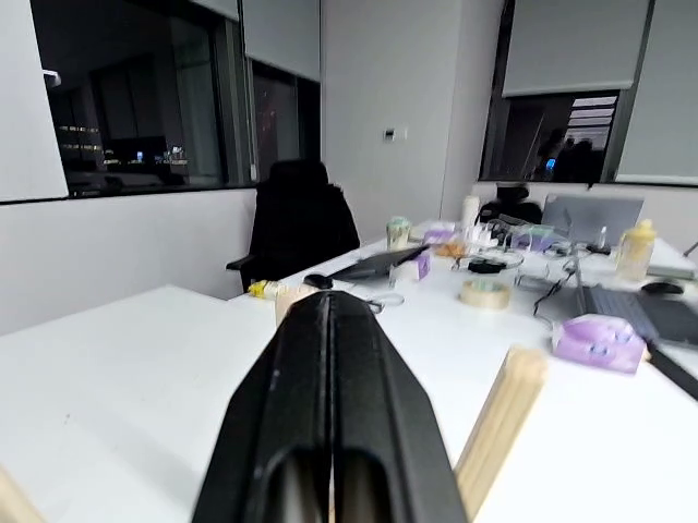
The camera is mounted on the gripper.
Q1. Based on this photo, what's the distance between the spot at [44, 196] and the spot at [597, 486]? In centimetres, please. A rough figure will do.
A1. 162 centimeters

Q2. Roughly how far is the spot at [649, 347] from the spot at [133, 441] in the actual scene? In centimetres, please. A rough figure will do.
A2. 88 centimeters

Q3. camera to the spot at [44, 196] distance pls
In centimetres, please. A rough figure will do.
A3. 115 centimeters

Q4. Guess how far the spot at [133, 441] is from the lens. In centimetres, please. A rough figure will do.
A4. 41 centimeters

